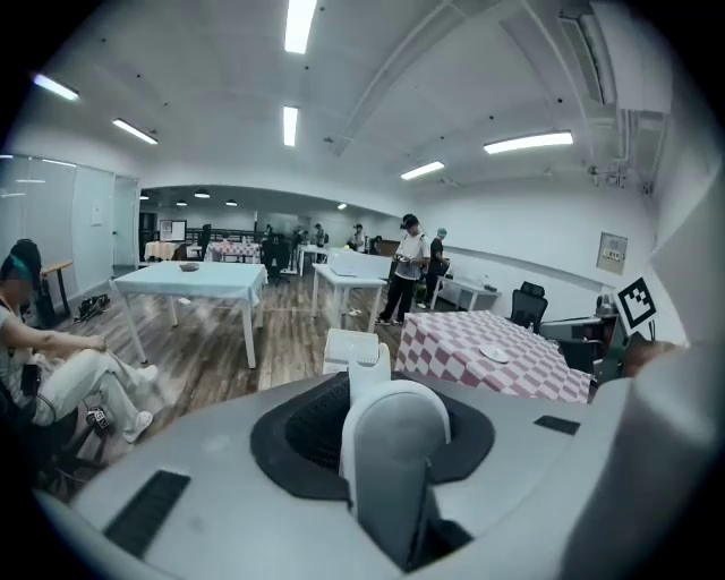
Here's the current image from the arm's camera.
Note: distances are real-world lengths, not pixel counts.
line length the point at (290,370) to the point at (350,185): 4.50 m
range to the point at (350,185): 4.16 m
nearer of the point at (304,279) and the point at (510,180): the point at (510,180)
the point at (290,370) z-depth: 1.36 m
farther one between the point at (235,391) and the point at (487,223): the point at (487,223)
